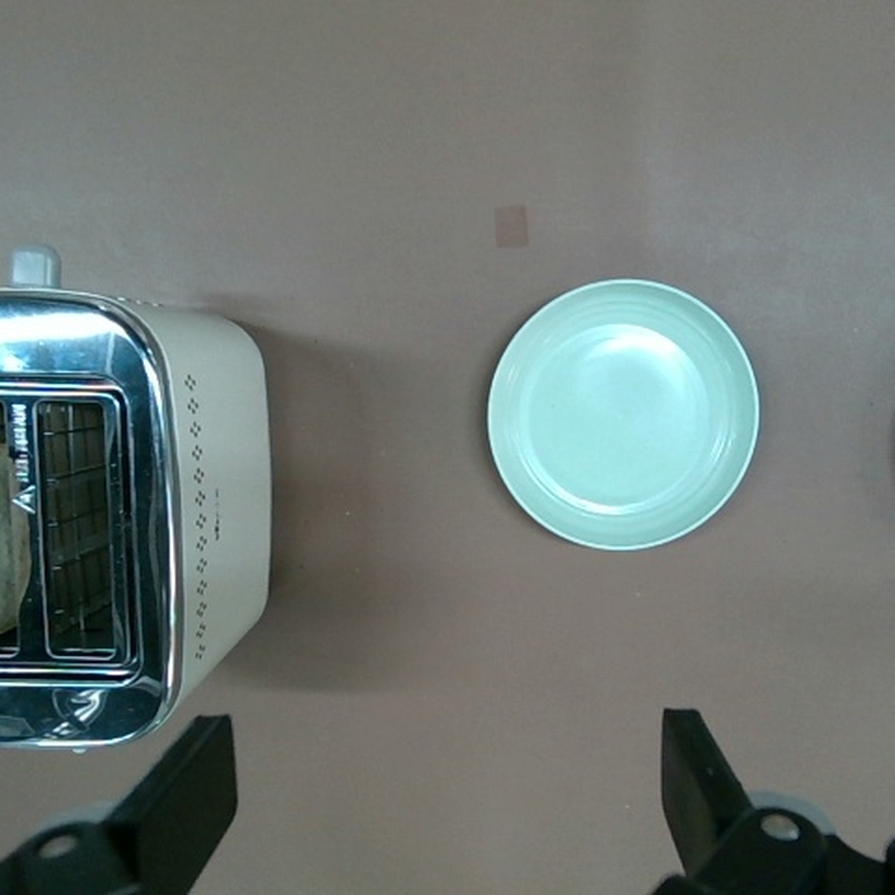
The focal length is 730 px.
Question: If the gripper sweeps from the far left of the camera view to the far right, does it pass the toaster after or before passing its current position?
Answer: Before

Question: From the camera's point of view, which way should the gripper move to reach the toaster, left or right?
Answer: Left

